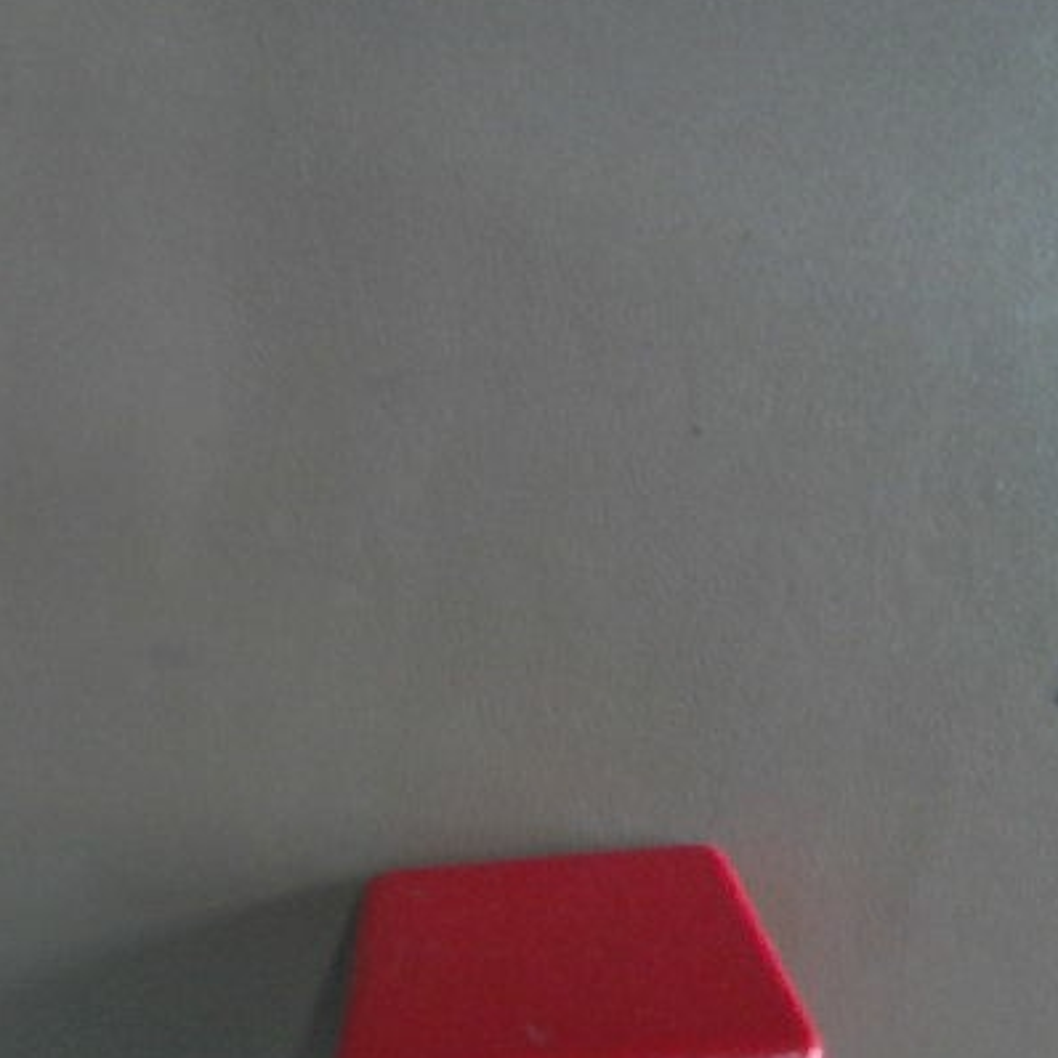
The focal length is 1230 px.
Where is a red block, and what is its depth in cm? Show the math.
Position in the image: (575, 979)
Edges: (354, 978), (785, 978)
Apparent size = 785 - 354 = 431 px
True size ~ 5.0 cm
Depth = focal length * true size / apparent size = 1230 * 5.0 / 431 = 14.3 cm
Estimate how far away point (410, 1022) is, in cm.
13.4
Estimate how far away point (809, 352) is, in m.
0.17
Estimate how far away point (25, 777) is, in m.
0.17
